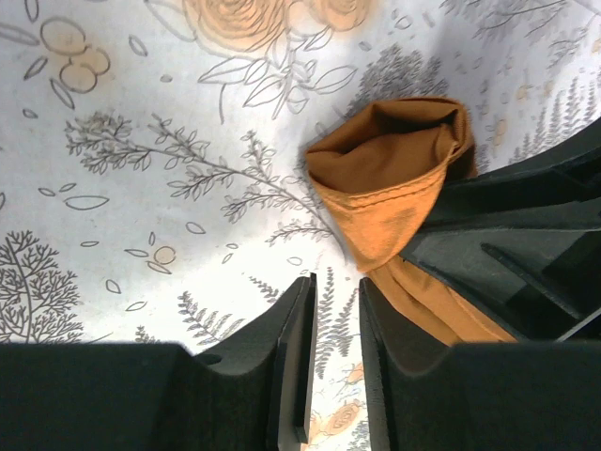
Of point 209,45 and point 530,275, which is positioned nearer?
point 209,45

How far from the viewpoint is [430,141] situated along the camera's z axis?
14.8 cm

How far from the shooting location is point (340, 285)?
0.21 metres

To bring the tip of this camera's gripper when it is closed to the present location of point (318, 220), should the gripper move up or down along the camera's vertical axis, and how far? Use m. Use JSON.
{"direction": "up", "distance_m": 0.023}

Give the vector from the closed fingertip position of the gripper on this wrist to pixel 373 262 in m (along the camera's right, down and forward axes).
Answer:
(0.019, -0.004, 0.027)

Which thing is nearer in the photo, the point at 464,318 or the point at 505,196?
the point at 505,196

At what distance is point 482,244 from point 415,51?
0.292ft

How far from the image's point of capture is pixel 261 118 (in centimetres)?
14.7

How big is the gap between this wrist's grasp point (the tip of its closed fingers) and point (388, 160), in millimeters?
49

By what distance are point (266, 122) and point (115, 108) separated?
0.05 meters

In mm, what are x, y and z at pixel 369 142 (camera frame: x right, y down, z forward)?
(28, -33, 160)

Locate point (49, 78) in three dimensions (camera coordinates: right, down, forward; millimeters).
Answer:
(-65, -38, 111)

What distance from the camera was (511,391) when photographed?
0.03 meters

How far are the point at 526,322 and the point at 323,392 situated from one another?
12.9 centimetres

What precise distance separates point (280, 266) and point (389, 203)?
0.208ft

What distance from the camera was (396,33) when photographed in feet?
0.54

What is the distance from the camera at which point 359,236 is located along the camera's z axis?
0.533 feet

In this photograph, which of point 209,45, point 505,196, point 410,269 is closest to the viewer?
point 209,45

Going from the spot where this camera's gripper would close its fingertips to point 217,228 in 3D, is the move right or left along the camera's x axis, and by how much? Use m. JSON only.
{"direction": "left", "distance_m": 0.044}

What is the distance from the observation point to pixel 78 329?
0.14 meters

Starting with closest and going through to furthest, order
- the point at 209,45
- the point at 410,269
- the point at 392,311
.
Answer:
1. the point at 392,311
2. the point at 209,45
3. the point at 410,269

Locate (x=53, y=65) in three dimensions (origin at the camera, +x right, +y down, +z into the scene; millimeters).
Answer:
(-63, -41, 110)

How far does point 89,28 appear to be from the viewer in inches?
4.36

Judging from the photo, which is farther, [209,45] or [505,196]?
[505,196]

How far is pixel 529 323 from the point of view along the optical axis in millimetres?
162

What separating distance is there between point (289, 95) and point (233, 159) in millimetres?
31

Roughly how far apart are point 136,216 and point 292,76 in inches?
2.85
